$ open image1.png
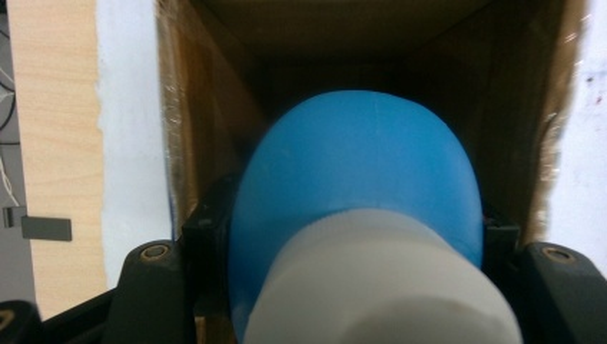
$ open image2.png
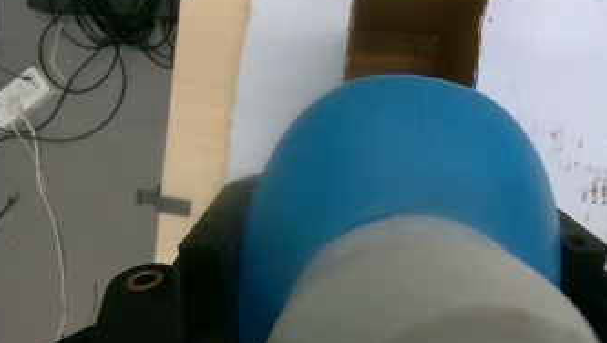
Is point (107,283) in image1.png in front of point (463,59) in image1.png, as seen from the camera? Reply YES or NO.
NO
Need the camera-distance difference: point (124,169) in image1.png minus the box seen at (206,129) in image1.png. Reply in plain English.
About 15.9cm.
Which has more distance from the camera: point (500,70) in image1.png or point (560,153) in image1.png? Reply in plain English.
Probably point (560,153) in image1.png.
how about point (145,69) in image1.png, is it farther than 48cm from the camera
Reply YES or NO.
NO
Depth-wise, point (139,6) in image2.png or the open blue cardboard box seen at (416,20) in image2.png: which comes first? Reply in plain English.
The open blue cardboard box seen at (416,20) in image2.png sits closer.
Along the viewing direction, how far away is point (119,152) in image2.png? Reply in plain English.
It's 122.9cm away.
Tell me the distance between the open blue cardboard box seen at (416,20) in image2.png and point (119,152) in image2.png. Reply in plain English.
That's roughly 107.0cm.
